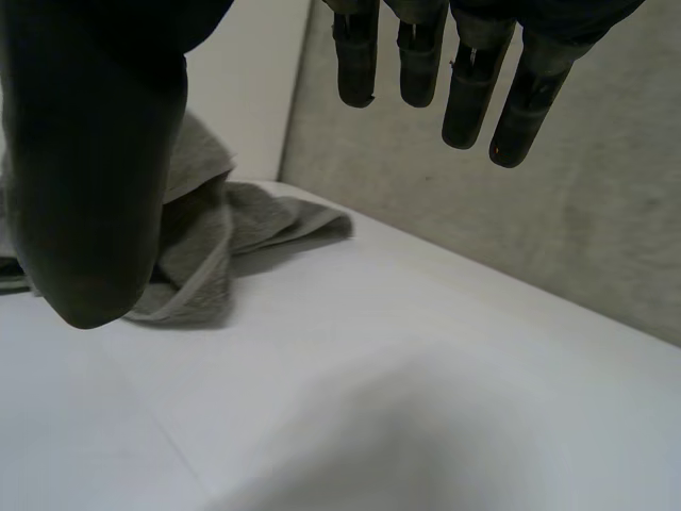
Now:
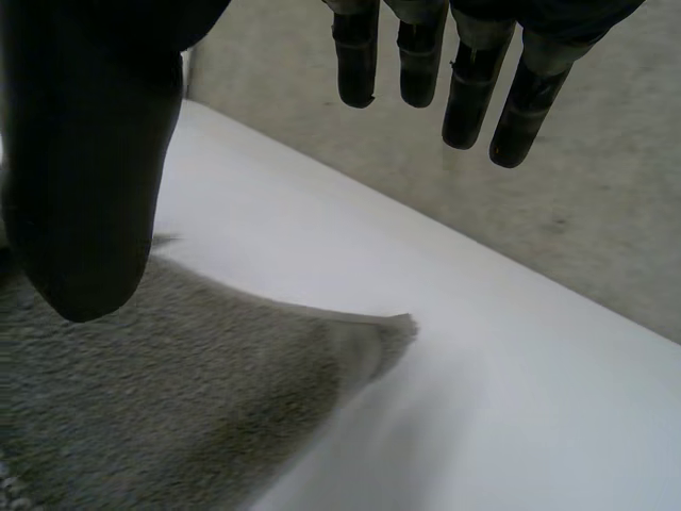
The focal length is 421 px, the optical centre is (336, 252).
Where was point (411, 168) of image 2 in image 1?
[527, 241]
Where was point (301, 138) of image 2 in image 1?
[398, 215]
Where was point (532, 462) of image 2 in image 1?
out of view
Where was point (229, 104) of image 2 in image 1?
[321, 186]
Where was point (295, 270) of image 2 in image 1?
[427, 367]
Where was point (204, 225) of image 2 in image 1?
[320, 314]
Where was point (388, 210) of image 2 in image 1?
[507, 288]
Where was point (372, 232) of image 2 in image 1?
[498, 316]
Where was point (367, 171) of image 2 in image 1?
[474, 247]
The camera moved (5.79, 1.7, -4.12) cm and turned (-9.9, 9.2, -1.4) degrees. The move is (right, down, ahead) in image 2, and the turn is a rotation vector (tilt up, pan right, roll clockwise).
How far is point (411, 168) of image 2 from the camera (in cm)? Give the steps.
In image 1: (527, 241)
Lens distortion: small
With the camera's turn undone = (527, 241) rotated by (9.9, -9.2, 1.4) degrees = (454, 173)
Parallax in x = 454 - 411 = 43 px
Pixels from centre = 454 - 336 = 118 px
Depth = (focal length × move right - pixels from centre × move ahead) / parallax = (421 × 5.79 - 118 × (-4.12)) / 43 = (2437.59 - (-486.16)) / 43 = 2923.75 / 43 = 68.0 cm
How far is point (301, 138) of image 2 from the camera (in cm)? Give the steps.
In image 1: (398, 215)
Lens distortion: small
With the camera's turn undone = (398, 215) rotated by (9.9, -9.2, 1.4) degrees = (332, 141)
Parallax in x = 332 - 301 = 31 px
Pixels from centre = 332 - 336 = -4 px
Depth = (focal length × move right - pixels from centre × move ahead) / parallax = (421 × 5.79 - (-4) × (-4.12)) / 31 = (2437.59 - 16.48) / 31 = 2421.11 / 31 = 78.1 cm
